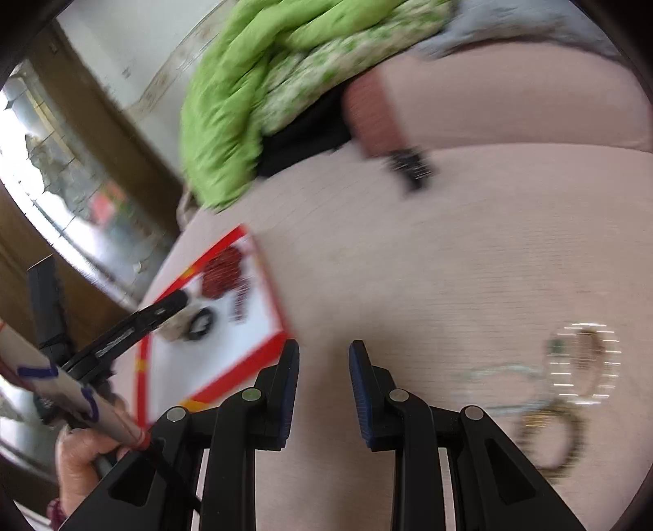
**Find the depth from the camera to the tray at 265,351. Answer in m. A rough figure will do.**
0.22

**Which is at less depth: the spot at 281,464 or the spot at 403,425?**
spot at 403,425

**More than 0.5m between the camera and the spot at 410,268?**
No

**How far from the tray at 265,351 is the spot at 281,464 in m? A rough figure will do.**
0.10

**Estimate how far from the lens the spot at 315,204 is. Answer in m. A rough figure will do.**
0.39

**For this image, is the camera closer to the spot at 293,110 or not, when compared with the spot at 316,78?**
No

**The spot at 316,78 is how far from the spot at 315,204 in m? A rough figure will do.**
0.25

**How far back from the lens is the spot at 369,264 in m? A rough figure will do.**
0.26

